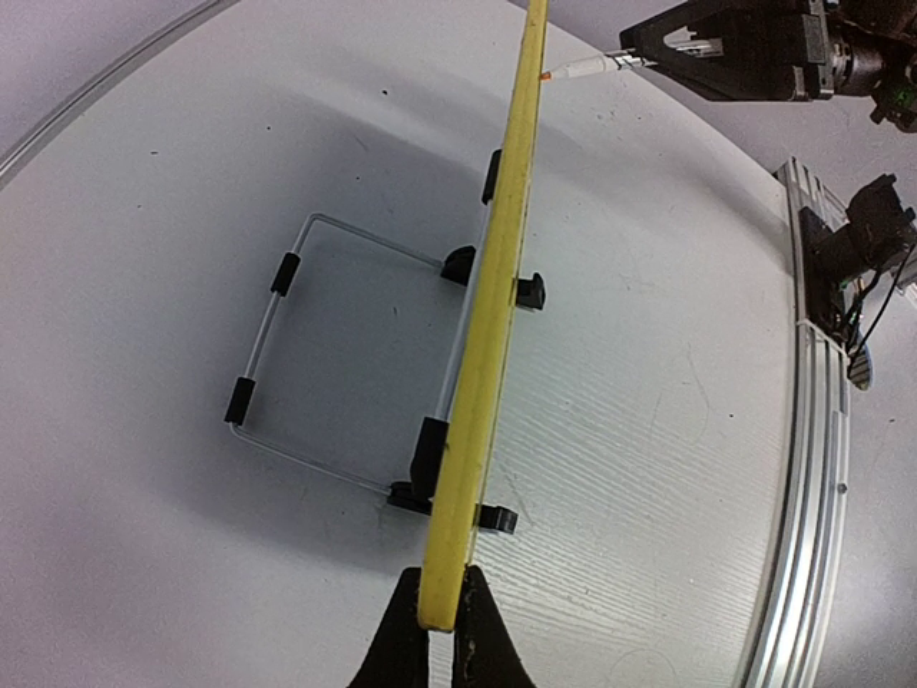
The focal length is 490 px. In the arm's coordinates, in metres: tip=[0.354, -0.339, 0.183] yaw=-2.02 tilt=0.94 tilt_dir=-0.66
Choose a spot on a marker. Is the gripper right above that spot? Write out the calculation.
Marker: at (616, 60)
Spot straight below the gripper: (362, 567)
Error right in the image ~ 0.084 m
Error up in the image ~ 0.217 m
Image right, in the arm's axes = (cos(yaw), sin(yaw)) = (cos(-2.02), sin(-2.02)) = (-0.434, -0.901)
Image up, in the arm's axes = (-sin(yaw), cos(yaw)) = (0.901, -0.434)
Move = error right * image right + error up * image up = 0.084 * (-0.434, -0.901) + 0.217 * (0.901, -0.434) = (0.159, -0.170) m
Goal = tip + move = (0.354, -0.339) + (0.159, -0.170) = (0.513, -0.509) m
Length of the move = sqrt(0.159**2 + (-0.170)**2) = 0.233 m
Lined up (within 0.02 m)? 0.233 >= 0.02, so no
